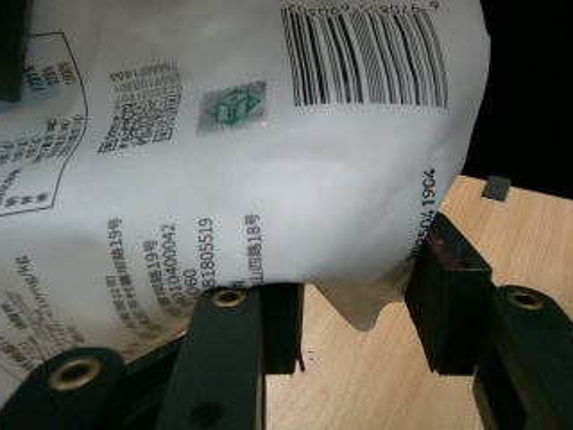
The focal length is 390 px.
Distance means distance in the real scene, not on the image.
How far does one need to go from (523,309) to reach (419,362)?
16.5 centimetres

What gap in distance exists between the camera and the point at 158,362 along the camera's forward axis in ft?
0.213

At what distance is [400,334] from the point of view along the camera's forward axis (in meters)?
0.230

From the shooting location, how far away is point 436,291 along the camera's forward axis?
0.073 m

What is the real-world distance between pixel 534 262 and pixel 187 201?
0.286m

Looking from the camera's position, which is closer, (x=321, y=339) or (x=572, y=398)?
(x=572, y=398)

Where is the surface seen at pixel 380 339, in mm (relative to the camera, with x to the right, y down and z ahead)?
(56, 74, 228)

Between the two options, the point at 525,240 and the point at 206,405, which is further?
the point at 525,240

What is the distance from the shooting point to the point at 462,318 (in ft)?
0.231

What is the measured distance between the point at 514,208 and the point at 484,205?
0.083ft

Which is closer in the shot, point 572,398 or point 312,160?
point 572,398

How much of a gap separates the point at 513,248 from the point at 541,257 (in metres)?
0.020

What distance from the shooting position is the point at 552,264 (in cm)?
26.9

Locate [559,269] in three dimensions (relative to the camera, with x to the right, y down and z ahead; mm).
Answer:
(197, 39, 264)

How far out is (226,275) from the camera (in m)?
0.071

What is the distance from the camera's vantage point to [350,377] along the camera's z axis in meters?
0.209

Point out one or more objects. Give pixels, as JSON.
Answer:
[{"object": "bag", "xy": [249, 180]}]

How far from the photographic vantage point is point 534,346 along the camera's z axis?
57 mm
